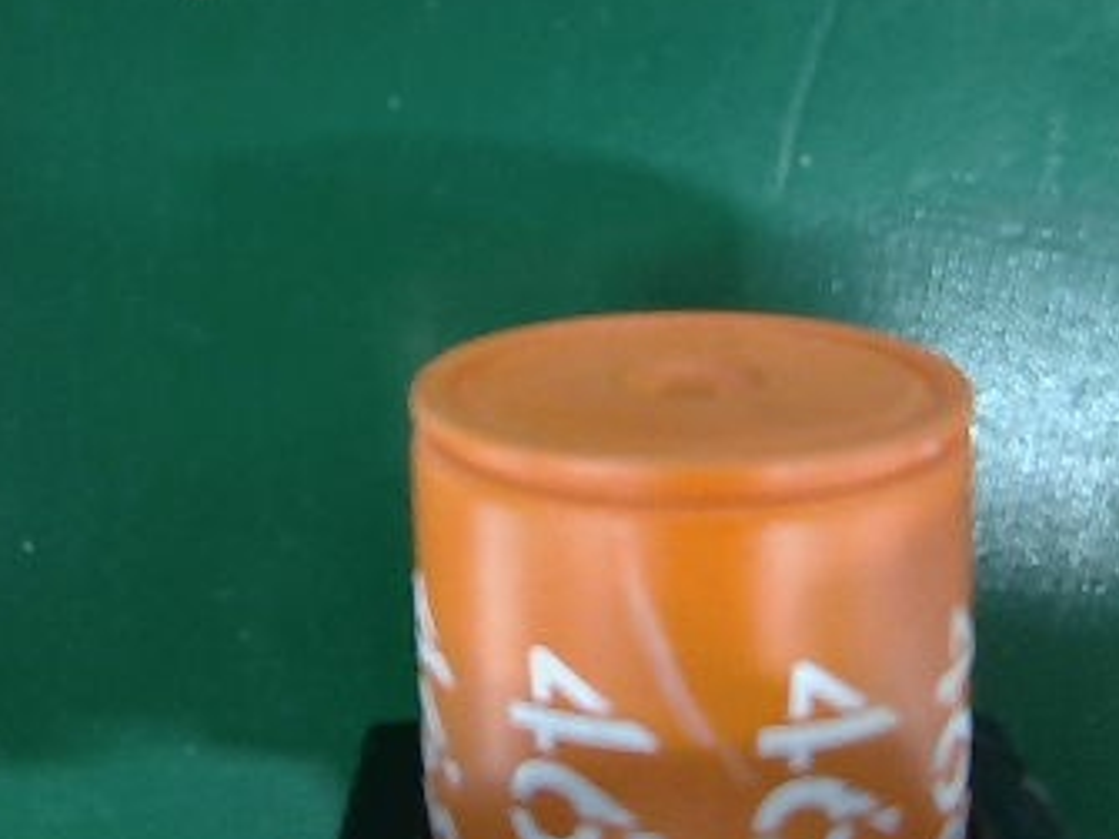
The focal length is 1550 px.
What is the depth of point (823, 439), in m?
0.116
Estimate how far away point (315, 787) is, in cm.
15.9
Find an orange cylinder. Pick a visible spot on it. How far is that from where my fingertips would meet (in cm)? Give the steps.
Where the fingertips would meet: pixel (677, 809), depth: about 16.0 cm
Orange cylinder: pixel (693, 523), depth: about 11.2 cm
Forward = object depth - fingertip depth = 11.2 - 16.0 = -4.8 cm
Right of the fingertips: about -0.3 cm
Down from the fingertips: about -3.8 cm
Distance = sqrt(forward^2 + right^2 + down^2) = sqrt((-4.8)^2 + (-0.3)^2 + (-3.8)^2) = 6.1 cm
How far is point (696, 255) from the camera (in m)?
0.154
